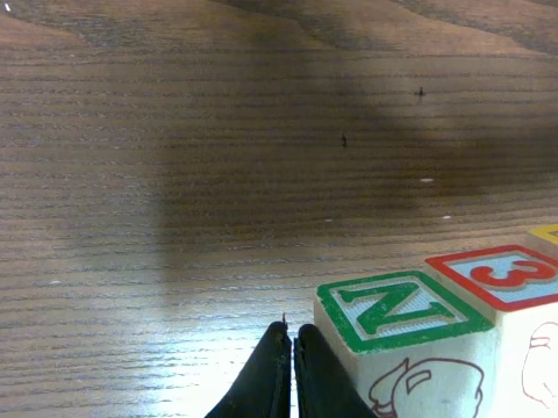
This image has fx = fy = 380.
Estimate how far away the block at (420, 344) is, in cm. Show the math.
True span ~ 3.3 cm
Opposite edges: (329, 344), (495, 344)
Apparent span = 495 - 329 = 166 px
Distance from the camera = focal length * true span / apparent span = 380 * 3.3 / 166 = 7.6 cm
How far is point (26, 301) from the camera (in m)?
0.13
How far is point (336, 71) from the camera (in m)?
0.15
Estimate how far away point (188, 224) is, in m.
0.14
